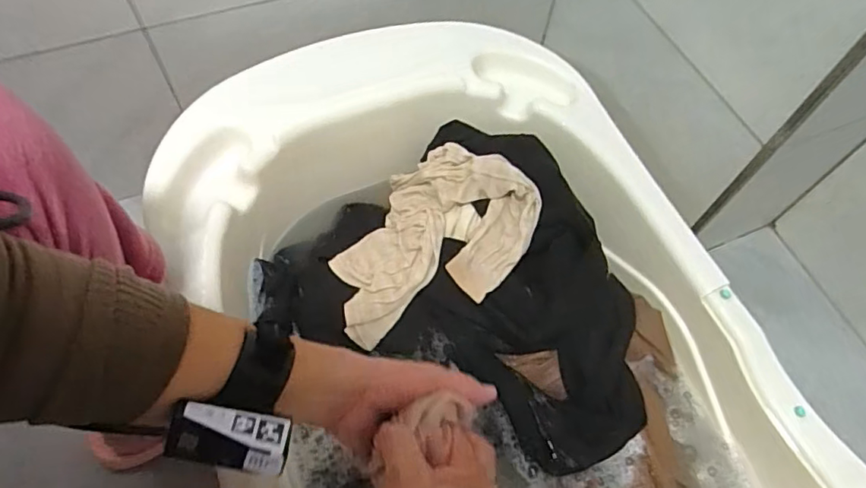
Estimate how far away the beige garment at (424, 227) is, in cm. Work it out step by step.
Opposite edges: (503, 156), (355, 343)
True size ≈ 26.3 cm
Apparent size = √((503 − 355)² + (343 − 156)²) = 238 px
Focal length ≈ 560 px
Distance from the camera = focal length × true size ÷ apparent size = 560 × 26.3 ÷ 238 = 61.9 cm
